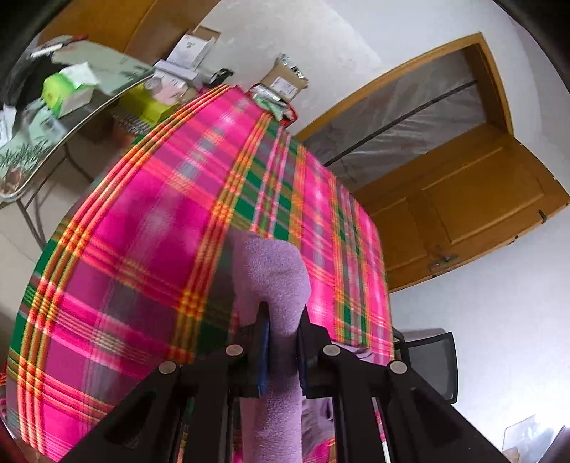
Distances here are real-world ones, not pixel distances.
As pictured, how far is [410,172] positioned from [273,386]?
185.3 cm

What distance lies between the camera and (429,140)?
1.325 m

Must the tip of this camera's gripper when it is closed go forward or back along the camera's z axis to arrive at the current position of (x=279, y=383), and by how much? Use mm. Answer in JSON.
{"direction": "back", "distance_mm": 38}

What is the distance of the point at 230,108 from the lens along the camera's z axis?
1.331ft

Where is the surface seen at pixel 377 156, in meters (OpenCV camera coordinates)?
(0.783, -0.776, 1.563)

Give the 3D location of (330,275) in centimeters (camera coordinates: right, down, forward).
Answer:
(9.3, 4.9, 42.1)

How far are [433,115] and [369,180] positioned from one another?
85.4 centimetres

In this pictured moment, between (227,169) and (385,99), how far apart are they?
4.880 ft

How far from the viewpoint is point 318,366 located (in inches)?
2.87

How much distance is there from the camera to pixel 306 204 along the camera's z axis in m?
0.465

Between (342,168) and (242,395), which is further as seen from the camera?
(342,168)

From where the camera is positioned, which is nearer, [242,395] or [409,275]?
[242,395]

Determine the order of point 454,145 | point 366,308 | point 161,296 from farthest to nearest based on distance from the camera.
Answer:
1. point 454,145
2. point 366,308
3. point 161,296

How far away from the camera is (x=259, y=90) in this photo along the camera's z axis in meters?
0.868

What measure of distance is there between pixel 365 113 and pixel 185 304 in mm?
1652

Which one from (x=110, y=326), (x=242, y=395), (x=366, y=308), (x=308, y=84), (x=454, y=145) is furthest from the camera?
(x=454, y=145)

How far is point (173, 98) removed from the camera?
0.741 metres

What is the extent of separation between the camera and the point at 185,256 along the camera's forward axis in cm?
22.4

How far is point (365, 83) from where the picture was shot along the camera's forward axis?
0.897 meters

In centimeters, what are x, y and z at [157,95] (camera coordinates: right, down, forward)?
(-56.9, -70.3, 68.0)

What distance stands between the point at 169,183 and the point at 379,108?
62.77 inches

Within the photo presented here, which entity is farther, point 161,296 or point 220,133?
point 220,133

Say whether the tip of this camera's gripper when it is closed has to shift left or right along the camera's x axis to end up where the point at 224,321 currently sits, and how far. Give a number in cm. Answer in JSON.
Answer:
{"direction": "left", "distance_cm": 6.5}

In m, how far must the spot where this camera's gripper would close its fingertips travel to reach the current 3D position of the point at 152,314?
0.134

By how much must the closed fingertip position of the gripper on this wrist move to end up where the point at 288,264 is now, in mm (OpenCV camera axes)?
(4, -26, 1)

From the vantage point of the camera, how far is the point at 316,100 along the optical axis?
1038 millimetres

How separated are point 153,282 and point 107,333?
7.1cm
